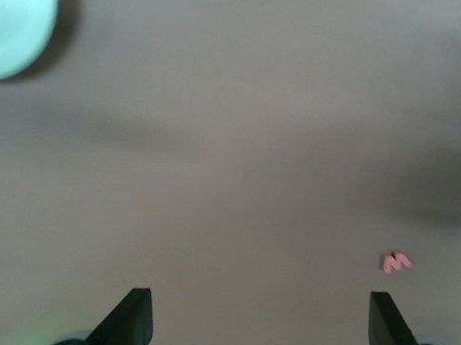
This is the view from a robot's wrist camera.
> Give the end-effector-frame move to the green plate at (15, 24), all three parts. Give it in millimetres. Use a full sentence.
The arm brings its fingertips to the green plate at (15, 24) by translating the gripper 262 millimeters left, 191 millimeters up and 224 millimeters forward.
